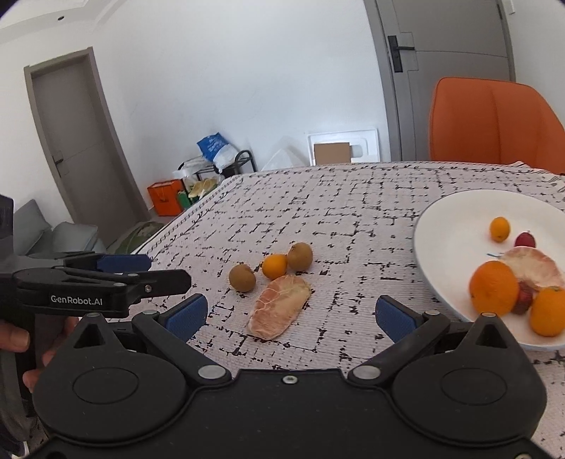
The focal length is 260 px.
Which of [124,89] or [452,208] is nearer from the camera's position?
[452,208]

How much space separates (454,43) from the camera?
98.8 cm

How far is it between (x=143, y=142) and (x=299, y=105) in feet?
5.446

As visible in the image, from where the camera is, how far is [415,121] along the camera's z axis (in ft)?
4.503

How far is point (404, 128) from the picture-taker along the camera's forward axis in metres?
1.420

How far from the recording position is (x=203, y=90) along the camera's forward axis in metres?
1.754

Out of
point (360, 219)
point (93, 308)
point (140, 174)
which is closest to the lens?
point (93, 308)

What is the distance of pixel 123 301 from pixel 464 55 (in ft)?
5.794

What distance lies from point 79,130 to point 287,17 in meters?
2.086

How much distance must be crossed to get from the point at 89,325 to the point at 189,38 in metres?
2.225

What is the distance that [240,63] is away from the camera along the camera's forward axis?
5.080 feet

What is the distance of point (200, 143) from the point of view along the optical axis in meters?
1.775

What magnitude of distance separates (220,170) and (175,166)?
771mm

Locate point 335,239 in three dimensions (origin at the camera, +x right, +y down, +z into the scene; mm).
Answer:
(49, 7, 285)

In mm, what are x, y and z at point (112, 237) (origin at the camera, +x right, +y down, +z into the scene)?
(-1813, 41, 2259)

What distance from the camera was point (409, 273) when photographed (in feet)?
0.722

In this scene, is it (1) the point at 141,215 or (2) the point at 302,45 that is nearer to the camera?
(2) the point at 302,45

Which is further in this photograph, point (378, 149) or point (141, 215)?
point (141, 215)

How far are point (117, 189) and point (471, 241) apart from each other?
2.875 metres

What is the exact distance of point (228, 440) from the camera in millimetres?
36

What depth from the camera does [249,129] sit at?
6.028ft

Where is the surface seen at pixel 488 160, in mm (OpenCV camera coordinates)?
(540, -196, 546)

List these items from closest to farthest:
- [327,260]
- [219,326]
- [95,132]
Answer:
[219,326], [327,260], [95,132]
